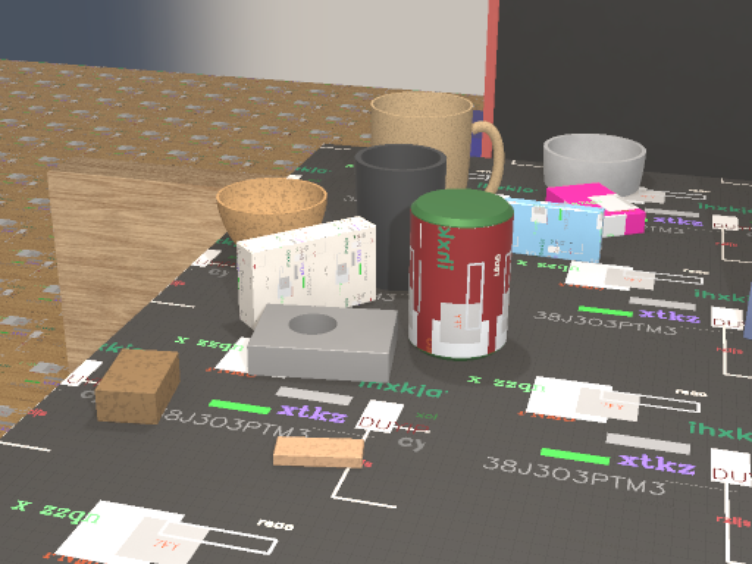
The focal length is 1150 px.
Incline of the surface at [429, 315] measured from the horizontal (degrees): 90
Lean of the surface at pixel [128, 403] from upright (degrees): 0
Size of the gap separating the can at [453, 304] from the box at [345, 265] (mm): 58
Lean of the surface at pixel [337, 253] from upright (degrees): 0
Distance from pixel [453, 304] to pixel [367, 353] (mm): 71
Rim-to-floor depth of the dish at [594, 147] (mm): 36
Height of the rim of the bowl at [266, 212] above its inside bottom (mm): 46
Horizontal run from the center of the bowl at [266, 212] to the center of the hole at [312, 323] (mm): 205
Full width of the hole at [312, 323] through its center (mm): 36
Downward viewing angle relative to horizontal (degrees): 23
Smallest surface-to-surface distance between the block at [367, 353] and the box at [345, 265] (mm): 4
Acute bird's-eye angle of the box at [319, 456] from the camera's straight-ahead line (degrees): 88
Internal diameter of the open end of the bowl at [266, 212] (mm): 92
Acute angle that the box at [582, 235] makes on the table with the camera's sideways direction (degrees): 18
